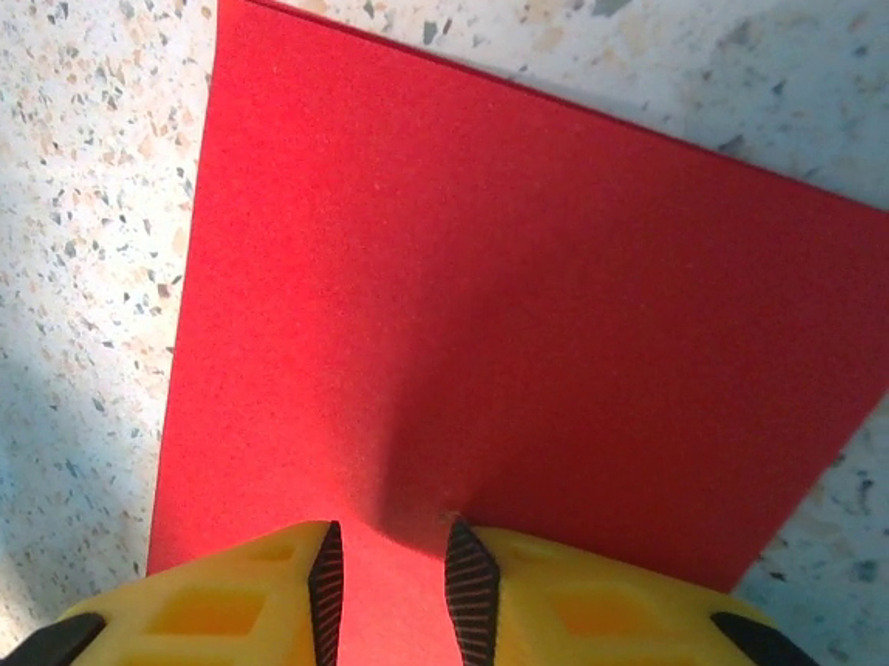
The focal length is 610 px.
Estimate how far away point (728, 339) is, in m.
0.065
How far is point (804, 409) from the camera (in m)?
0.063
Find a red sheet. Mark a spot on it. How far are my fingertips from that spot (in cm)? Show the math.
Where the fingertips would meet: pixel (404, 550), depth ≈ 9.3 cm
Red sheet: pixel (477, 296), depth ≈ 8.0 cm
Forward = object depth − fingertip depth = 8.0 − 9.3 = -1.3 cm
Right of the fingertips ≈ 0.9 cm
Down from the fingertips ≈ -3.8 cm
Total distance = √(forward² + right² + down²) = √((-1.3)² + 0.9² + (-3.8)²) = 4.1 cm
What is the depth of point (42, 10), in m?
0.110
